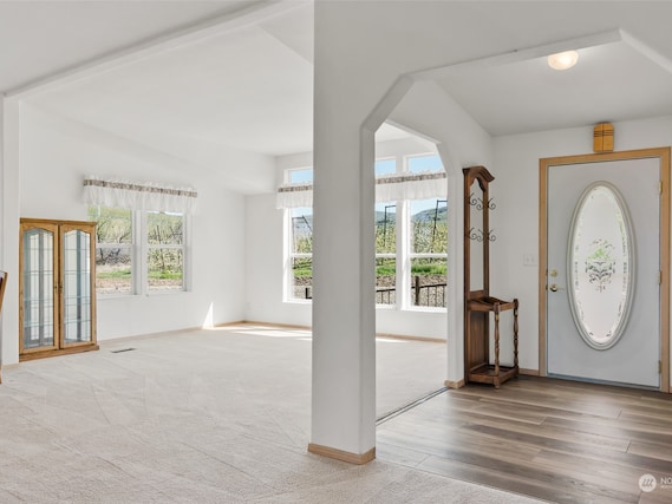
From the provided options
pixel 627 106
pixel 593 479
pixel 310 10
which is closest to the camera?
pixel 593 479

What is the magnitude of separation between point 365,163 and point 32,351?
459 cm

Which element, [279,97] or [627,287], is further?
[279,97]

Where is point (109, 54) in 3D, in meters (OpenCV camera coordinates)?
(-1.80, -1.57, 4.18)

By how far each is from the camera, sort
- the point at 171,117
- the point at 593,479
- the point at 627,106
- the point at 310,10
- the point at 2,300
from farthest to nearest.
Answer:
the point at 171,117, the point at 2,300, the point at 627,106, the point at 310,10, the point at 593,479

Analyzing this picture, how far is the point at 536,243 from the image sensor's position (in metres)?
4.83

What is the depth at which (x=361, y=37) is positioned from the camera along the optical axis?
111 inches

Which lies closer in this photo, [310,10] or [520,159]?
[310,10]

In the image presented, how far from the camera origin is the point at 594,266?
453 centimetres

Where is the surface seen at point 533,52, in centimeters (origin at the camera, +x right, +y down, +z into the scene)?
(89, -90, 232)

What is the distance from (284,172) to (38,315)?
13.1ft

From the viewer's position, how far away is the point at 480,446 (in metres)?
3.04

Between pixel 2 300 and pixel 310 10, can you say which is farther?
pixel 2 300

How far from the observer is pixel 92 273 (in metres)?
6.15

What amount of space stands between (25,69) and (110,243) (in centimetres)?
268

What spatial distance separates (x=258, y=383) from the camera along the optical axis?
461 cm

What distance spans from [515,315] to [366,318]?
8.02ft

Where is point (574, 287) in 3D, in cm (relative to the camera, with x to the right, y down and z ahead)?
(214, 32, 461)

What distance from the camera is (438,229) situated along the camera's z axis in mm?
6871

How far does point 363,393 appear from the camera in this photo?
2825 millimetres

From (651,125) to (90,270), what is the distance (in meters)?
5.96

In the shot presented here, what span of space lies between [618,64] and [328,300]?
8.26 feet

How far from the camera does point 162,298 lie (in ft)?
23.9
